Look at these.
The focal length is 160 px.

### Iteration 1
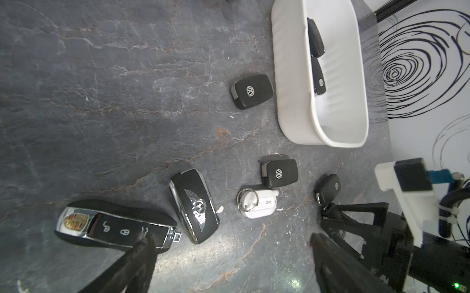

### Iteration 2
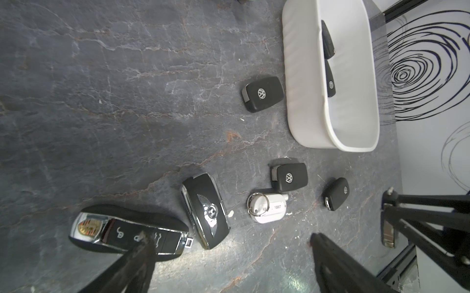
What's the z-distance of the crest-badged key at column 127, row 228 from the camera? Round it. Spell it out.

twelve centimetres

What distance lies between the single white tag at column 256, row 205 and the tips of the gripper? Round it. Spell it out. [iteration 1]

ten centimetres

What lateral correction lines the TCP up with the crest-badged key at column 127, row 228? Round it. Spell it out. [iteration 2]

left eight centimetres

